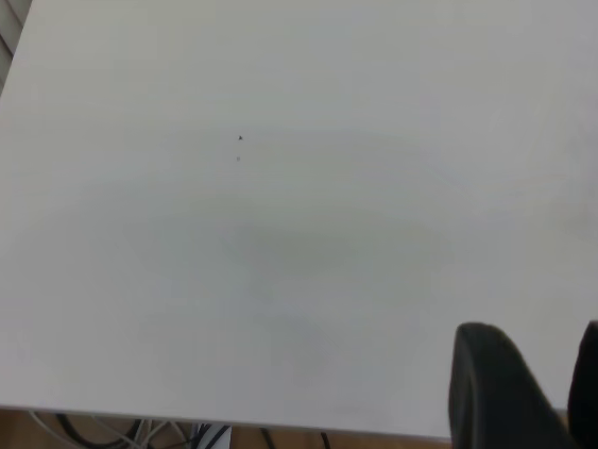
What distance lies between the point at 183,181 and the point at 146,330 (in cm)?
13.1

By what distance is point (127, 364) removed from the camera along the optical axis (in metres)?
0.487

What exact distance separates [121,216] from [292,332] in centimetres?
17.4

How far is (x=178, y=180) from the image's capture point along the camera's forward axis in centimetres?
55.3

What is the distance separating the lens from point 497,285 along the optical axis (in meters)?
0.504

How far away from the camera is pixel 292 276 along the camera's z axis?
51.3 centimetres

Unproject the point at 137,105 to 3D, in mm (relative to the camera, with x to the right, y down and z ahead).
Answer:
(-146, -107, 587)

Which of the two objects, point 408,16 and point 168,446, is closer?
point 408,16

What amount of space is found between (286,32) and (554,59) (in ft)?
0.807

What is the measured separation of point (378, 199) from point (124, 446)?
107.0 centimetres

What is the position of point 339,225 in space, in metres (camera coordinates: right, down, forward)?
(0.033, 0.000, 0.530)

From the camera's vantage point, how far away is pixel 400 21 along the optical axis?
0.618 metres

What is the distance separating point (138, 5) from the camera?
637 mm

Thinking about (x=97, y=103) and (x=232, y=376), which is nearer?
(x=232, y=376)

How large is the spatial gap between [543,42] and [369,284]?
288mm

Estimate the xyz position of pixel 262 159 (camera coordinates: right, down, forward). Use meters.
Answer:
(-0.031, -0.056, 0.559)

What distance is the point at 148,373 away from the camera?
1.588 ft

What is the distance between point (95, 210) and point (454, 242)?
0.296 metres

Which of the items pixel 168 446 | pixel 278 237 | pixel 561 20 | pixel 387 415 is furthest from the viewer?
pixel 168 446

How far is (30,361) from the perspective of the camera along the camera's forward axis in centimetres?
49.1

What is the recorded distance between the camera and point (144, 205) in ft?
1.782

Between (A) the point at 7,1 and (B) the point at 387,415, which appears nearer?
(B) the point at 387,415

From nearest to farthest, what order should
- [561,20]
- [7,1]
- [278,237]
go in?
[278,237] → [561,20] → [7,1]
